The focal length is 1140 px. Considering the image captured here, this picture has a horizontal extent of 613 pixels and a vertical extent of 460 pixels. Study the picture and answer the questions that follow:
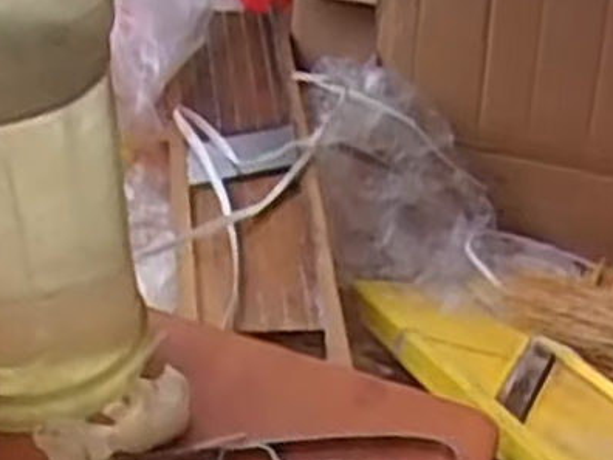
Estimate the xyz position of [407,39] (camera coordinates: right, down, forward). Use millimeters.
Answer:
(77, -142, 866)

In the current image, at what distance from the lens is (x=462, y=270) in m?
0.865

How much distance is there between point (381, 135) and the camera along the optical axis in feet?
2.858

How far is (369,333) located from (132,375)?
0.849 feet

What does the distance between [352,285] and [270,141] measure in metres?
0.119

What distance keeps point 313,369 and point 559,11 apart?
14.37 inches

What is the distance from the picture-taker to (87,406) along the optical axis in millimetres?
554

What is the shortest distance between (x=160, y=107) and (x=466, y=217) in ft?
0.812

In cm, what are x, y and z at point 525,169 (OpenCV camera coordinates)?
(17.3, -4.8, 89.7)

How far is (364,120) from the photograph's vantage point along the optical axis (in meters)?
0.870

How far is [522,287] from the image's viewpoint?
2.520ft

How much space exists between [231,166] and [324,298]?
0.137 metres

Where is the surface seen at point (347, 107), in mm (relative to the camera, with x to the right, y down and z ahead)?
(32, -92, 871)

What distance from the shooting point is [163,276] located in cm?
71.8

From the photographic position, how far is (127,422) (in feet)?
1.796

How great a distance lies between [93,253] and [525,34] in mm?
441

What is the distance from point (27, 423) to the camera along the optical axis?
21.70 inches

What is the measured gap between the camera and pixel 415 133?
2.878ft
